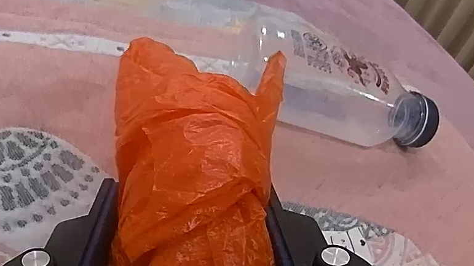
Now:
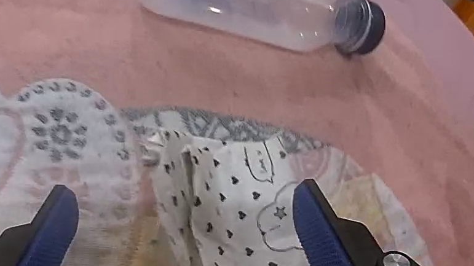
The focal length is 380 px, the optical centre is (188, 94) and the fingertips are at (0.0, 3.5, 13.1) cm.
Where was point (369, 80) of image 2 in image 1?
[423, 169]
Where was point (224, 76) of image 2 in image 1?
[306, 170]
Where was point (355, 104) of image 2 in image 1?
[413, 193]
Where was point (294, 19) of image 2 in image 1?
[359, 115]
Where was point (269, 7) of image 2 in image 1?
[339, 104]
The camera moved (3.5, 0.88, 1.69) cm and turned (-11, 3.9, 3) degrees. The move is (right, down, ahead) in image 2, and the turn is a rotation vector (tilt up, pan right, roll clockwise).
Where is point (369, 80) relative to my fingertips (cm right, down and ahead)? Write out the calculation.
Match in image 1: (423, 169)
Lens distortion: too large to triangulate
Estimated depth ≈ 23.7 cm
Right of the camera ≈ 12.3 cm
Down from the camera ≈ -1.0 cm
Offset = (right, down, depth) - fingertips = (12.3, -1.0, 23.7) - (0.0, 3.5, 13.1) = (12.3, -4.5, 10.6) cm
Is that point where the fingertips would close? no
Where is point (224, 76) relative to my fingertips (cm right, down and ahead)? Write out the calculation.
Match in image 1: (306, 170)
Lens distortion: too large to triangulate
Estimated depth ≈ 19.1 cm
Right of the camera = (x - centre x) · depth / focal length = (224 - 188) · 19.1 / 380 = 1.8 cm
Down from the camera = (y - centre y) · depth / focal length = (76 - 94) · 19.1 / 380 = -0.9 cm
Offset = (right, down, depth) - fingertips = (1.8, -0.9, 19.1) - (0.0, 3.5, 13.1) = (1.8, -4.4, 6.0) cm
Is that point where the fingertips would close? no
